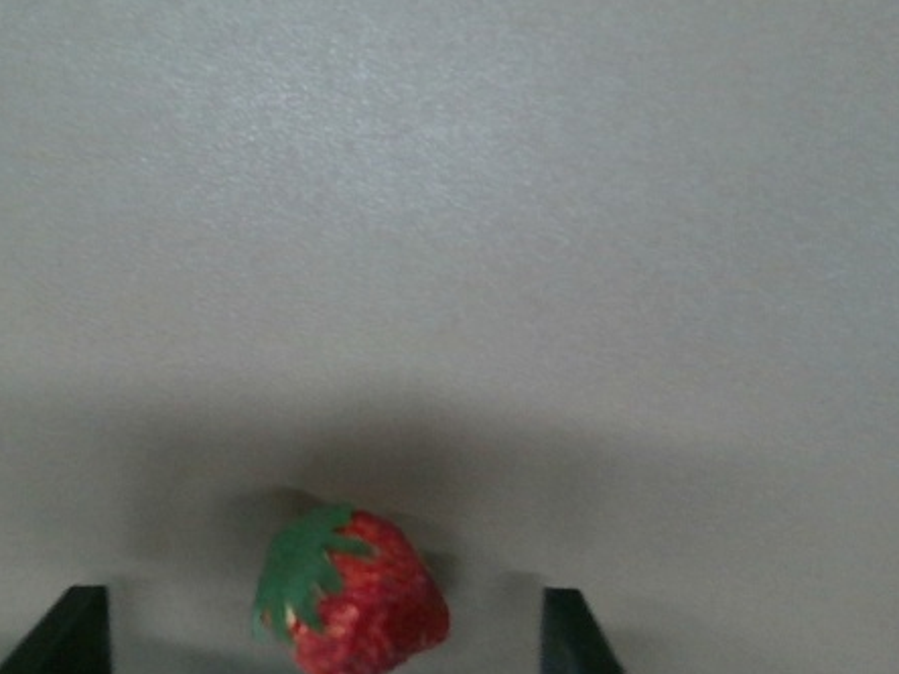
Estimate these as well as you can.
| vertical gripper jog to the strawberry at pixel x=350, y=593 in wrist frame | up 1.7 centimetres |
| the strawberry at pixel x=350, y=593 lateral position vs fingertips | right 0.6 centimetres |
